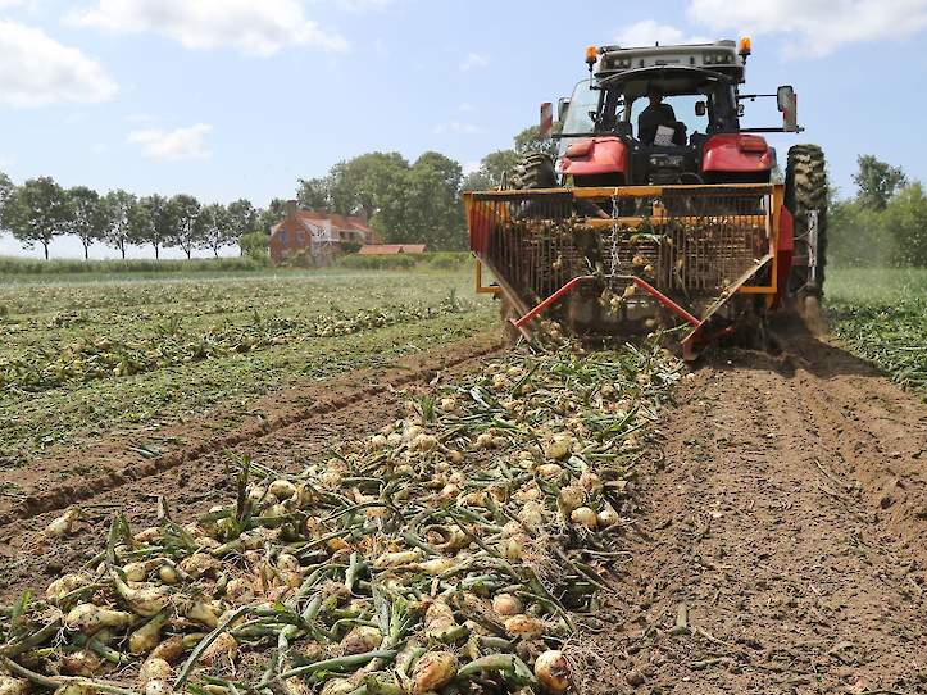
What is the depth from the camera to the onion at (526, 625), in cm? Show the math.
Opposite edges: (503, 622), (544, 631)
True size across the line of sight ≈ 13.8 cm
Size in pixels = √((544 - 503)² + (631 - 622)²) = 42 px
Focal length ≈ 890 px
Depth = focal length · true size / size in pixels = 890 · 13.8 / 42 = 292.4 cm
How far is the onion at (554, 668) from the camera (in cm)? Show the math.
Opposite edges: (552, 649), (552, 692)
True size across the line of sight ≈ 12.9 cm
Size in pixels = 692 - 649 = 43 px
Depth = focal length · true size / size in pixels = 890 · 12.9 / 43 = 267.0 cm
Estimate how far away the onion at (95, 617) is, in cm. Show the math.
Opposite edges: (68, 612), (130, 624)
True size across the line of sight ≈ 20.2 cm
Size in pixels = √((130 - 68)² + (624 - 612)²) = 63 px
Depth = focal length · true size / size in pixels = 890 · 20.2 / 63 = 285.4 cm
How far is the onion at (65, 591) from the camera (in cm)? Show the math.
Opposite edges: (47, 600), (84, 574)
True size across the line of sight ≈ 16.1 cm
Size in pixels = √((84 - 47)² + (600 - 574)²) = 45 px
Depth = focal length · true size / size in pixels = 890 · 16.1 / 45 = 318.4 cm
